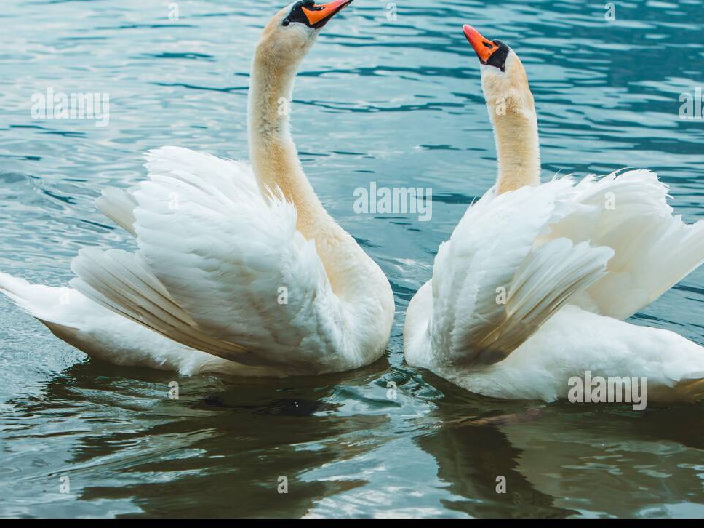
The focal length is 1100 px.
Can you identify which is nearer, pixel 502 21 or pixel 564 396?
pixel 564 396

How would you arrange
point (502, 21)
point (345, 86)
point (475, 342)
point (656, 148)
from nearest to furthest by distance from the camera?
point (475, 342)
point (656, 148)
point (345, 86)
point (502, 21)

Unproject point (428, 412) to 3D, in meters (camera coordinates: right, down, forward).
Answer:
(0.42, 0.83, 6.16)

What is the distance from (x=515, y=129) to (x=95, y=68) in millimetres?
7913

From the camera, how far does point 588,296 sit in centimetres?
643

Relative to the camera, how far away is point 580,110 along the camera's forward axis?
39.2ft

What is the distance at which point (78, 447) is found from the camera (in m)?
5.75

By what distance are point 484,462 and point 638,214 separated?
166 cm

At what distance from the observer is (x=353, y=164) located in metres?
10.4

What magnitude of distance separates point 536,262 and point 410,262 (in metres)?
2.69

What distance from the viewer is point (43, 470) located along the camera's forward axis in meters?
5.49

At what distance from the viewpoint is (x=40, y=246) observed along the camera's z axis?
8.43 meters

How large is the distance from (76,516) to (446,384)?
92.0 inches

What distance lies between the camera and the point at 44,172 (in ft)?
33.0

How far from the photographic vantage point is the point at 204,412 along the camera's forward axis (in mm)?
6203

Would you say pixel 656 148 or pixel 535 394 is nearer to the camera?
pixel 535 394

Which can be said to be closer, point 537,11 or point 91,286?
point 91,286

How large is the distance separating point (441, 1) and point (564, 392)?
37.9 ft

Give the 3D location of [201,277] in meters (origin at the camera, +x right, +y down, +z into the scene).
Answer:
(-0.77, 0.07, 5.66)

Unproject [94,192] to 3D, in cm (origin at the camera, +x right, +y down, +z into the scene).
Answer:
(-222, -62, 958)

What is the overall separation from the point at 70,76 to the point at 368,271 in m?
7.34

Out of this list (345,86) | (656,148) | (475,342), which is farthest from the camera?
(345,86)

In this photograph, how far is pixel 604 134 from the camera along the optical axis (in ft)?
36.6
